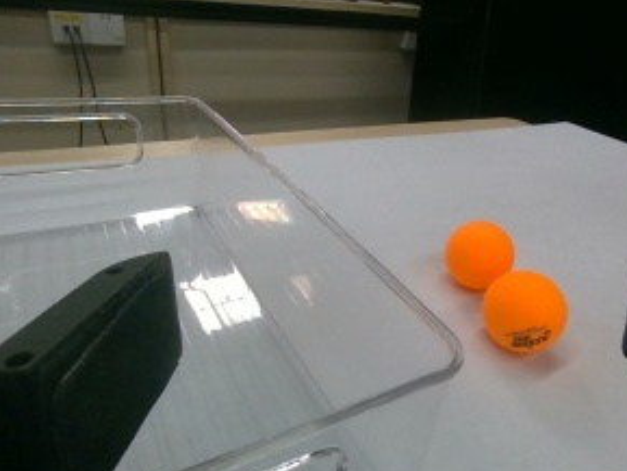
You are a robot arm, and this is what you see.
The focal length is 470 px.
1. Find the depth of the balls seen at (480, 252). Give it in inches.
10.1
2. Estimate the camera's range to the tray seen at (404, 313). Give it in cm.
13.1
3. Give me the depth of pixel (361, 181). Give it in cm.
40.9
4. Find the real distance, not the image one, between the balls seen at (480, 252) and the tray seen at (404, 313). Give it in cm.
14.2
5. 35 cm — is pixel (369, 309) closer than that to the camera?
Yes.
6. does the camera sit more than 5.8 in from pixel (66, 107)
Yes.
